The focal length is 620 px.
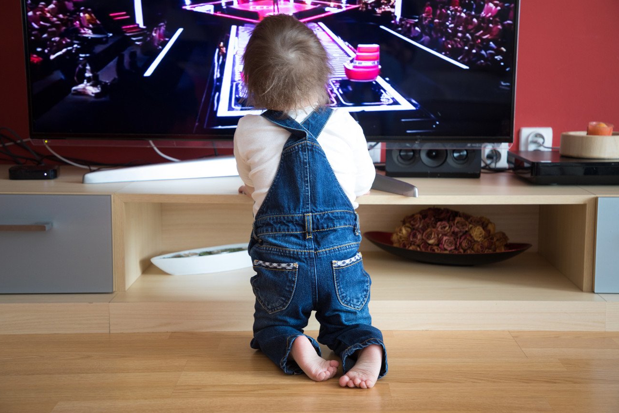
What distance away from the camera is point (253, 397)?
129 centimetres

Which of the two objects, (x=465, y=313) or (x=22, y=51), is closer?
(x=465, y=313)

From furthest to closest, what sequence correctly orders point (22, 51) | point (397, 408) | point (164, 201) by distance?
point (22, 51)
point (164, 201)
point (397, 408)

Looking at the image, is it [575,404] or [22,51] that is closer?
[575,404]

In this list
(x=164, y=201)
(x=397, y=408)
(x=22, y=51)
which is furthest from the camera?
(x=22, y=51)

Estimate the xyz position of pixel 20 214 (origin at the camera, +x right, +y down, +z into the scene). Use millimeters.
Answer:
(-761, 22, 1645)

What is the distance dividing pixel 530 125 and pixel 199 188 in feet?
3.77

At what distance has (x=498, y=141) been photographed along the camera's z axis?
6.00 ft

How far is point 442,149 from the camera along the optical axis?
1.91 metres

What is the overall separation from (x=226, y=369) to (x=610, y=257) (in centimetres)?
104

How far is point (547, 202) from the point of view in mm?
1625

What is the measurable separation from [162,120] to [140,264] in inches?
17.2

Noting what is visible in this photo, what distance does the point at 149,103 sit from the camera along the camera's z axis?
183cm

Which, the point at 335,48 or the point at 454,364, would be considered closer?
the point at 454,364

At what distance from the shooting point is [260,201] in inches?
55.2

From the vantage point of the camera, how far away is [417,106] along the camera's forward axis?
5.97 ft

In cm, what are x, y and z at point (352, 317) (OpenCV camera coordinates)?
(10, 25, 142)

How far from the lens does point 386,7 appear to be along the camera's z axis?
5.81 feet

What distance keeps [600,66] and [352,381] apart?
1418mm

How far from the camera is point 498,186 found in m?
1.75

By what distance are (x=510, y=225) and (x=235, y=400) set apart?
1214 mm

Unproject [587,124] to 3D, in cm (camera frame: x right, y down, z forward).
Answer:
(93, -28, 210)

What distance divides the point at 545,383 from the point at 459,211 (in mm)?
780
